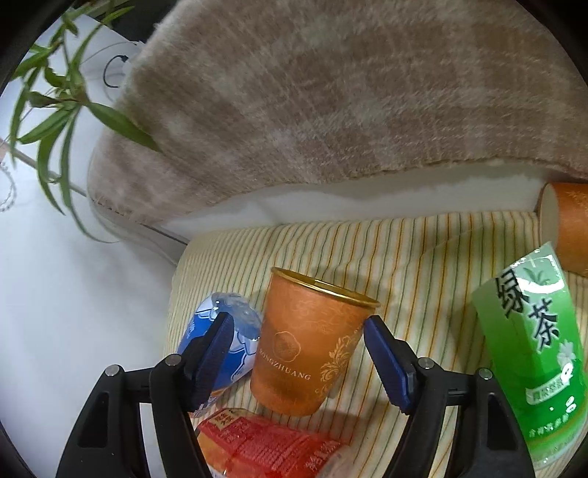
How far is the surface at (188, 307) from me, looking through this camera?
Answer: Approximately 10.9 in.
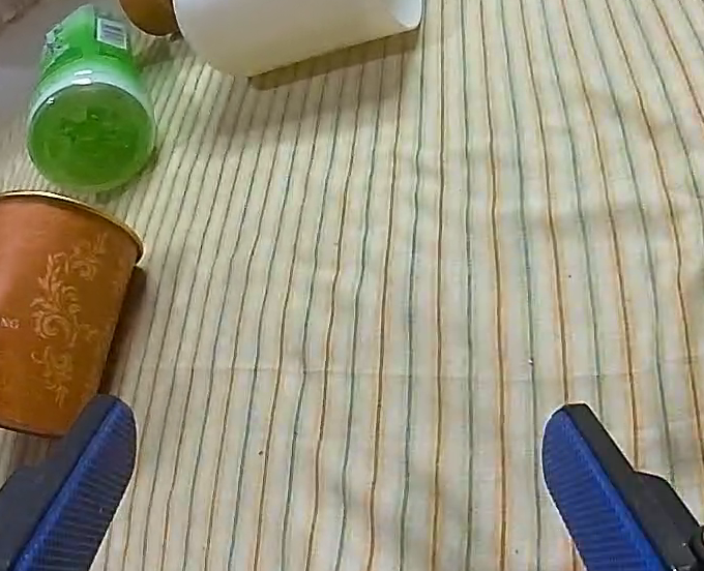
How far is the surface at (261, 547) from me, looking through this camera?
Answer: Approximately 7.2 in.
